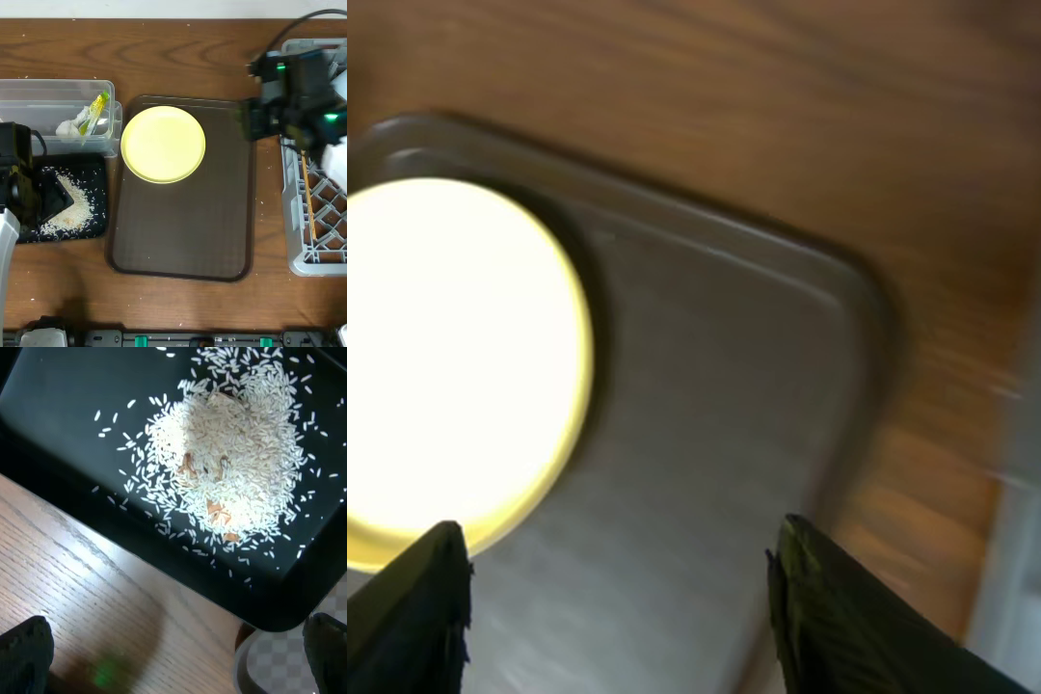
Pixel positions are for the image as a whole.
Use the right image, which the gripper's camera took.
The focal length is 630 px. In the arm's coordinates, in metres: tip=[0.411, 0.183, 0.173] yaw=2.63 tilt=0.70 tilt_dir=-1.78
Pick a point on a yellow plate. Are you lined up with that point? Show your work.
Yellow plate: pixel (415, 357)
Where the gripper would land if lowered straight down: (712, 524)
Gap right in the picture ≈ -0.143 m
Gap up in the picture ≈ 0.077 m
Picture right, in the arm's axes = (cos(yaw), sin(yaw)) = (cos(2.63), sin(2.63)) = (-0.872, 0.490)
Picture up, in the arm's axes = (-sin(yaw), cos(yaw)) = (-0.490, -0.872)
Move = gap right × picture right + gap up × picture up = -0.143 × (-0.872, 0.490) + 0.077 × (-0.490, -0.872) = (0.087, -0.137) m
New position = tip + move = (0.411, 0.183) + (0.087, -0.137) = (0.498, 0.046) m
Distance to move = √(0.087² + (-0.137)²) = 0.162 m
Lined up (within 0.02 m)? 0.162 ≥ 0.02, so no
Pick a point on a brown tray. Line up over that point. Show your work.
Brown tray: pixel (748, 404)
Where the gripper would land if lowered straight down: (712, 524)
Gap right in the picture ≈ 0.016 m
Gap up in the picture ≈ 0.050 m
Picture right, in the arm's axes = (cos(yaw), sin(yaw)) = (cos(2.63), sin(2.63)) = (-0.872, 0.490)
Picture up, in the arm's axes = (-sin(yaw), cos(yaw)) = (-0.490, -0.872)
Move = gap right × picture right + gap up × picture up = 0.016 × (-0.872, 0.490) + 0.050 × (-0.490, -0.872) = (-0.038, -0.036) m
New position = tip + move = (0.411, 0.183) + (-0.038, -0.036) = (0.373, 0.147) m
Distance to move = √((-0.038)² + (-0.036)²) = 0.052 m
Already lined up (within 0.02 m)? 0.052 ≥ 0.02, so no
